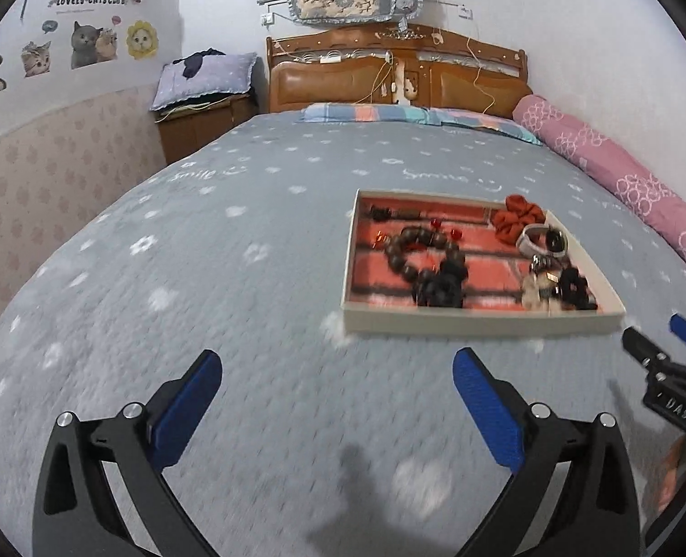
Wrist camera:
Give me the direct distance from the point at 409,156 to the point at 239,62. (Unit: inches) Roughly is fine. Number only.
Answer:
57
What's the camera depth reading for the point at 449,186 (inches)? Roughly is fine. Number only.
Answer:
20
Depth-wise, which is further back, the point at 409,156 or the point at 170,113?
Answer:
point at 170,113
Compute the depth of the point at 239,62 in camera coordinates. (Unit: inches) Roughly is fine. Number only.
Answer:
50
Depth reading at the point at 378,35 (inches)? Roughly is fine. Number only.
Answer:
49
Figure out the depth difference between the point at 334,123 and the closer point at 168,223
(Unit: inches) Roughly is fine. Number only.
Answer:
28
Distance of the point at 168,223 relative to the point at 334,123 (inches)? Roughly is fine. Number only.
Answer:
38
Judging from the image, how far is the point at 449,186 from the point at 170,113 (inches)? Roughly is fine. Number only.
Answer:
67
